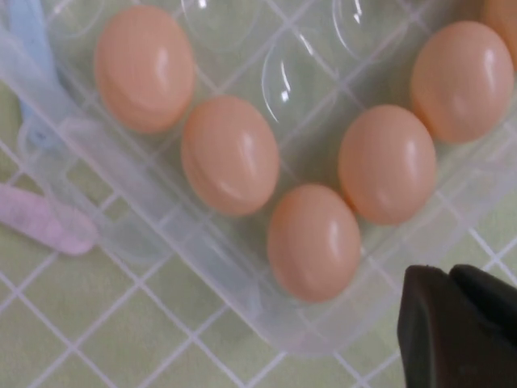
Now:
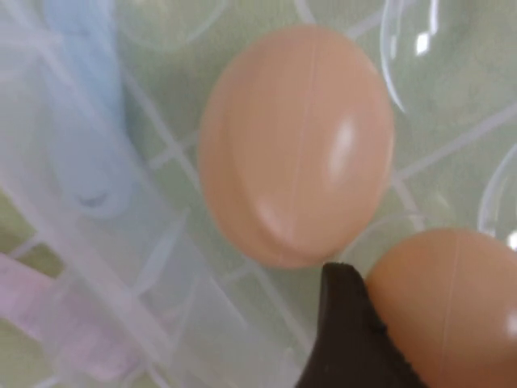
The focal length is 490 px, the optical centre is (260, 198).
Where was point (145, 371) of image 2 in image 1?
[114, 253]
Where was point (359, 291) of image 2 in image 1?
on the gripper
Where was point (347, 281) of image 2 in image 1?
on the gripper
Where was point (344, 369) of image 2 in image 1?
on the gripper
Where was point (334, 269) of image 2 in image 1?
on the gripper
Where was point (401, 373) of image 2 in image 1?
on the gripper
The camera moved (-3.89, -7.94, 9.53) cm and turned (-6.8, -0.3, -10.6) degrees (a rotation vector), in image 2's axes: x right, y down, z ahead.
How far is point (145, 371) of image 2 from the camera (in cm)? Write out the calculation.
Match in image 1: (114, 253)
Lens distortion: small
Without the rotation = (114, 253) rotated by (6.8, 0.3, 10.6) degrees = (115, 168)
Shift in y = 168 − 371 = -203 px
Pixels from centre = 168 − 198 = -30 px
Depth = (focal length × move down − pixels from centre × move ahead) ÷ shift = (490 × (-7.94) − (-30) × 9.53) ÷ (-203) = (-3890.6 − (-285.9)) ÷ (-203) = -3604.7 ÷ (-203) = 17.8 cm
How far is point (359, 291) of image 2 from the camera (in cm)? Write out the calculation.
Match in image 1: it moves with the camera, so can't triangulate
Depth by eye ≈ 9.8 cm
